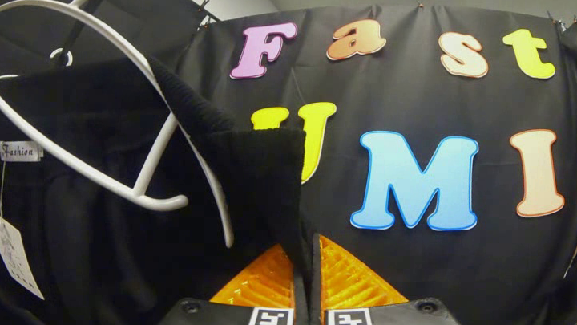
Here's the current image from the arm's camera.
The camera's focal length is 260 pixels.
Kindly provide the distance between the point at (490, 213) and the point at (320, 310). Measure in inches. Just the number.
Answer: 27.5
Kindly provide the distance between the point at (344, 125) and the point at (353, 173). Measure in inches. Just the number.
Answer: 6.9
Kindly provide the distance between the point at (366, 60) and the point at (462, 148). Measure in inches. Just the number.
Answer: 18.8
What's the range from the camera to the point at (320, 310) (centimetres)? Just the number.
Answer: 7.7
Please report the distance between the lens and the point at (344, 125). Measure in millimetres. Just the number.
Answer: 770
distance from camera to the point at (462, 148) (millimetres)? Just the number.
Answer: 598
